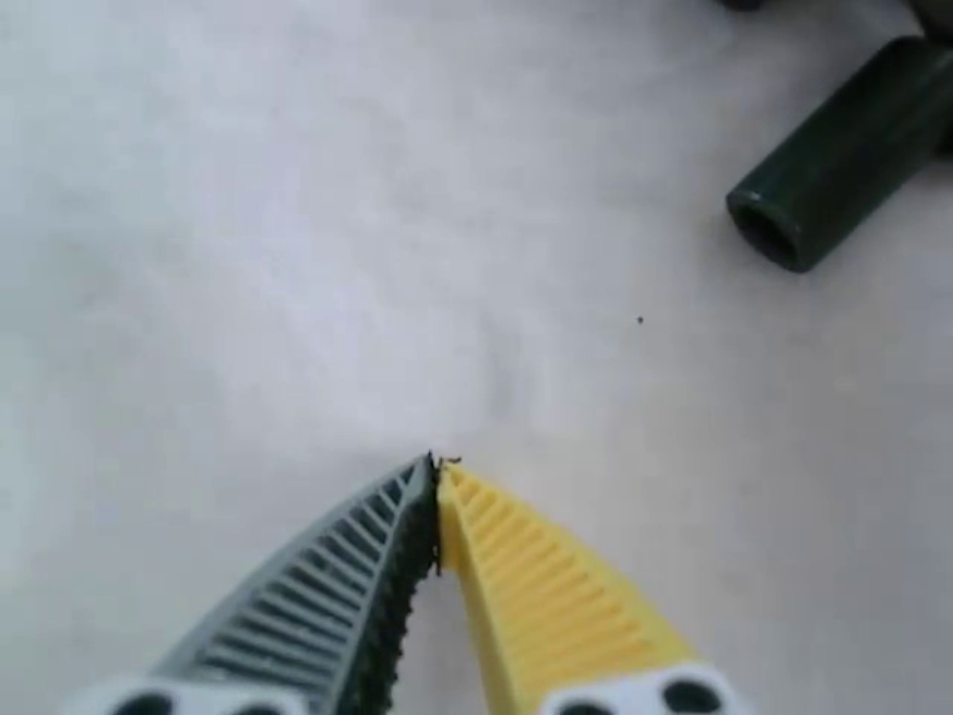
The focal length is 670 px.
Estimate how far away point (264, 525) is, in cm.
14.6
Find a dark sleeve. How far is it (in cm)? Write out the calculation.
Pixel: (842, 157)
Edges: (818, 109), (894, 191)
Apparent span = √((894 - 818)² + (191 - 109)²) = 112 px
Real span ≈ 2.2 cm
Depth = focal length × real span / apparent span = 670 × 2.2 / 112 = 13.2 cm
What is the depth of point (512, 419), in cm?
14.4
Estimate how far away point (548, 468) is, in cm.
14.3
